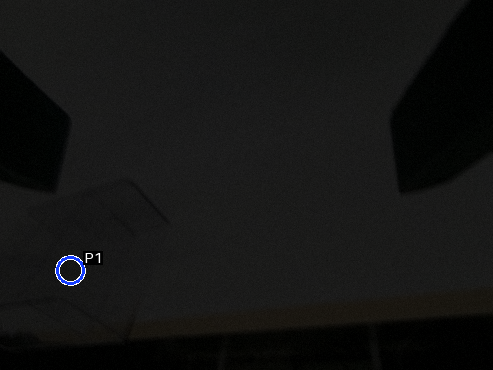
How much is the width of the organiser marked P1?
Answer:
16.0 cm
